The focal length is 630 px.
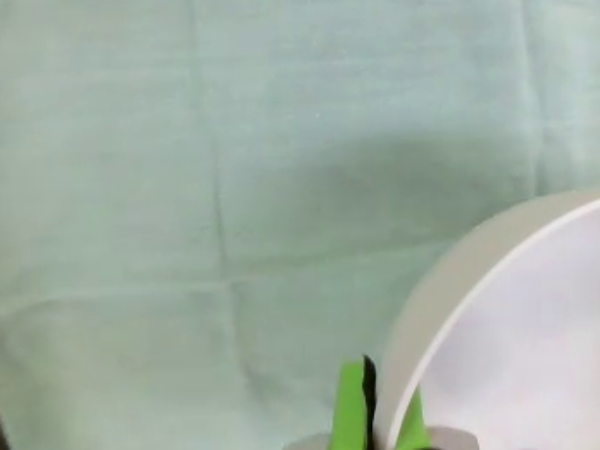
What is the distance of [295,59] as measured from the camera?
193 millimetres

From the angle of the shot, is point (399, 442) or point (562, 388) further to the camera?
point (562, 388)

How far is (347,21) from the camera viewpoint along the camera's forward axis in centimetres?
19.5

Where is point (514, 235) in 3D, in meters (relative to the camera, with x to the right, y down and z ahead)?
(0.044, 0.003, 0.122)

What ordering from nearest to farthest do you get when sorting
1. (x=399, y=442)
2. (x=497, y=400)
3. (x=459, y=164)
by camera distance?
(x=399, y=442) < (x=497, y=400) < (x=459, y=164)

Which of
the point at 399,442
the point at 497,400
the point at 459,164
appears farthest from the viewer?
the point at 459,164

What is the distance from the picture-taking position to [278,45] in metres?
0.191

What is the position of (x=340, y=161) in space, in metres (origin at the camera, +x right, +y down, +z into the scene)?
(0.013, -0.021, 0.202)

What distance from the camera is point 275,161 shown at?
7.79 inches

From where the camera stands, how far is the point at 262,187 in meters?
0.199

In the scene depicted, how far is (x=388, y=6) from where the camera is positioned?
0.647 feet

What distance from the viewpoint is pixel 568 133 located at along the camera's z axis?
224 mm

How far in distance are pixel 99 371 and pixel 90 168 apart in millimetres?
69

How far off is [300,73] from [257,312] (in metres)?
0.080

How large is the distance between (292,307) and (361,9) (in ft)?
0.334

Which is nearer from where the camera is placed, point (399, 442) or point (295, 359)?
point (399, 442)

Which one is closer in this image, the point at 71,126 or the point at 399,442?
the point at 399,442

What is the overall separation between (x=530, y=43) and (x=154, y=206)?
0.147 meters

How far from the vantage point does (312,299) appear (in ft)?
0.694

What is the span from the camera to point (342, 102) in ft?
0.655

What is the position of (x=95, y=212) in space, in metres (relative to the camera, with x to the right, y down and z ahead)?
(-0.063, -0.003, 0.187)

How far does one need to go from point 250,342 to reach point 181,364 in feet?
0.081

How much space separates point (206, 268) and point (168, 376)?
0.041m
